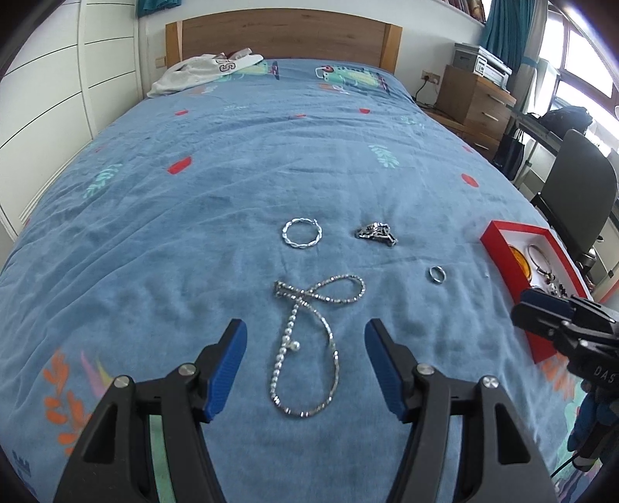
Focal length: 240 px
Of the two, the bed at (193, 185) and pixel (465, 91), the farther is pixel (465, 91).
